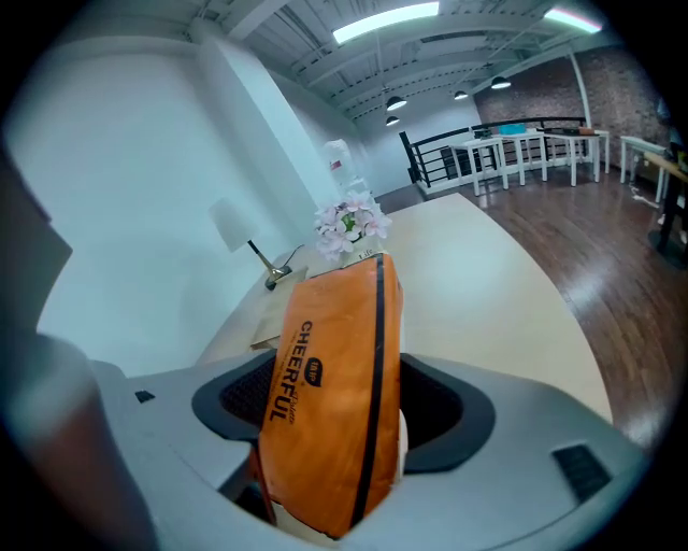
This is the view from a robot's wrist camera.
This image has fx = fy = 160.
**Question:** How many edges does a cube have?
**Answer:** A cube has twelve edges.

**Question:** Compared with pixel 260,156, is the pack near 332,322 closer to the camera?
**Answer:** yes

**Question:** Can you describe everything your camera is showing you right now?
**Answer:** My grey gripper is around an orange packet with a dark stripe and the word CHEERFUL on it, above a pale wooden tabletop. Pink and white flowers and a lamp with a pale shade are further along the table, beside a white wall. Beyond that is a large room with a dark wood floor, white tables, a black railing, a brick wall and hanging lights.

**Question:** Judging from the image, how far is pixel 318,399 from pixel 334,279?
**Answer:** Approximately 0.079 meters.

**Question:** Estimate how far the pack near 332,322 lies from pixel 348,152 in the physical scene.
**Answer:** Somewhere around 1.811 meters.

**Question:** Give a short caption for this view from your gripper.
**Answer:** Gripper holding an orange packet over a table

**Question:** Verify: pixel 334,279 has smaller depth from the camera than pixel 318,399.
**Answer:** no

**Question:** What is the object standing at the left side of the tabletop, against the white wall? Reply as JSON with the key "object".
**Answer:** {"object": "table lamp"}

